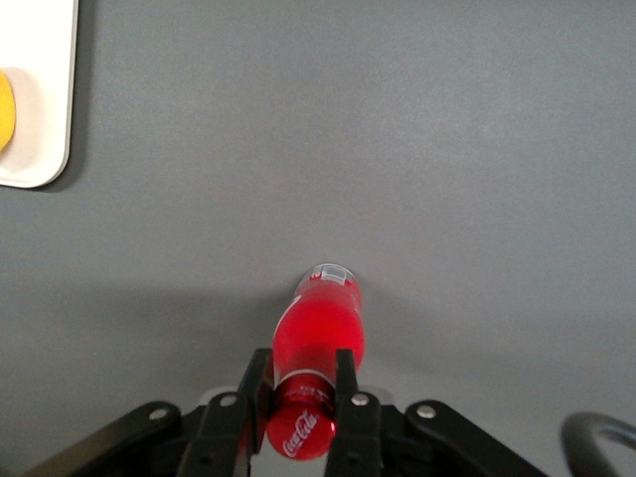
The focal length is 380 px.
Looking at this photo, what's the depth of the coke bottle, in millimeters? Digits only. 184
